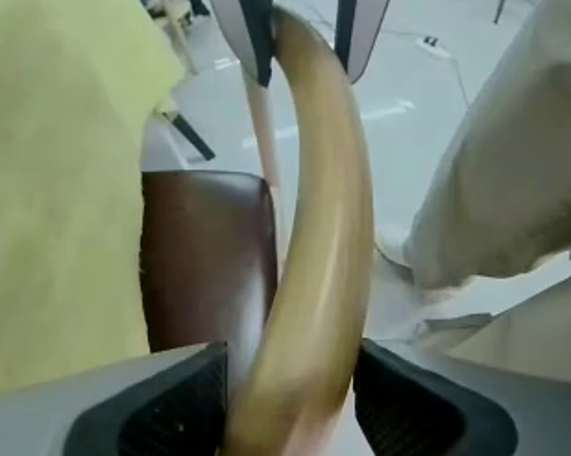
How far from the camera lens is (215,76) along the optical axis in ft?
3.967

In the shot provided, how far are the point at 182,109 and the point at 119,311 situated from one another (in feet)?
3.771

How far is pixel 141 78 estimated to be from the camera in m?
0.352

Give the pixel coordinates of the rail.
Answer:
(322, 211)

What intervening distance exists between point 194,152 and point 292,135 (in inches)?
14.83

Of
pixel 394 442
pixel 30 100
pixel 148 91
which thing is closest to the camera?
pixel 394 442

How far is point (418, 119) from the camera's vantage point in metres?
1.021

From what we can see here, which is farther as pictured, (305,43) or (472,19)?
(472,19)

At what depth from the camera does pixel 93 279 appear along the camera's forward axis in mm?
167

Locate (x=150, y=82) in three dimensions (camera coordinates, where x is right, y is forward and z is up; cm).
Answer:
(-21.3, 37.9, 22.7)

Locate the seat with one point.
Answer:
(207, 268)

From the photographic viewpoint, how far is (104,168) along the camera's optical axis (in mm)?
212

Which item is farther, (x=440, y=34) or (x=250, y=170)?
(x=440, y=34)

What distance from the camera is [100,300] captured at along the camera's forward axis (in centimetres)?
16.9

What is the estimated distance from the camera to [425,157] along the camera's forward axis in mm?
940

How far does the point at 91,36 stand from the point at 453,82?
143.1cm

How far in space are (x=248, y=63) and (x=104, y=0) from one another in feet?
0.917

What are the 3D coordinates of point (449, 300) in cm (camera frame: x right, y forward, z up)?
(48.0, 74.7, -21.7)

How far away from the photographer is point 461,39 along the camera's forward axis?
1277 millimetres
